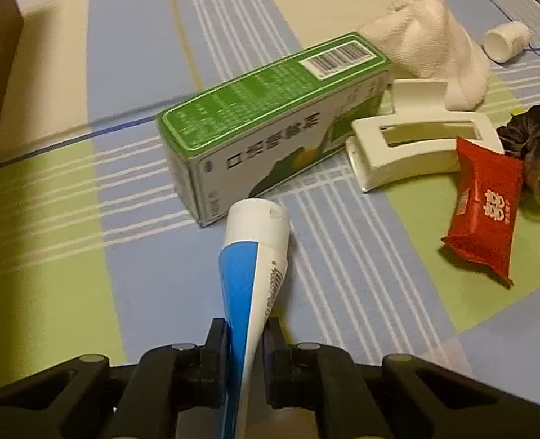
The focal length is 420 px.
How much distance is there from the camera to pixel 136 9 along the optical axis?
27.9 cm

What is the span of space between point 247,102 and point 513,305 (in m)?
0.16

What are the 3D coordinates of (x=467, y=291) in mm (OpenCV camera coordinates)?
(96, 34, 187)

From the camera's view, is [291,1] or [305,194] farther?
[291,1]

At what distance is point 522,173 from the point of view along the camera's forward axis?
0.622 ft

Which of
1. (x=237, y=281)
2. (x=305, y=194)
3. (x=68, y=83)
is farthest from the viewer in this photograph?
(x=68, y=83)

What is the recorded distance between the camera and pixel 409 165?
7.90 inches

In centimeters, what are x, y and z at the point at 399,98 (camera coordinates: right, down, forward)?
(6.8, -6.3, 20.6)

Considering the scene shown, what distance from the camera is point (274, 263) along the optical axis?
0.14 metres

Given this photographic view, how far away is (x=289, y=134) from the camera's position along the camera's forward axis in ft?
0.59

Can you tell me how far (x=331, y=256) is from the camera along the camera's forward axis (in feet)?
0.63

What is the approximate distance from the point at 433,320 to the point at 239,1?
0.26m

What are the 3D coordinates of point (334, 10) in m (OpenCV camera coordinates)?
(0.050, -0.158, 0.288)

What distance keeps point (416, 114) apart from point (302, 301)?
0.11m

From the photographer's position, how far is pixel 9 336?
0.532ft

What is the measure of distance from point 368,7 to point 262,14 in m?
0.09

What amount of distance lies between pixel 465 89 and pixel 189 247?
192 millimetres

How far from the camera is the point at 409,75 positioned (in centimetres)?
23.3

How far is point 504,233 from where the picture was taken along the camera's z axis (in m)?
0.18

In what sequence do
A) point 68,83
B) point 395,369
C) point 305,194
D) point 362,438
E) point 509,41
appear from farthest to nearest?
point 509,41
point 68,83
point 305,194
point 395,369
point 362,438

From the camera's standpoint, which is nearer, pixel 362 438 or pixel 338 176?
pixel 362 438

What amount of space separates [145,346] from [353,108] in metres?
0.14

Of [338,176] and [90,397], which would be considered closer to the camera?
[90,397]
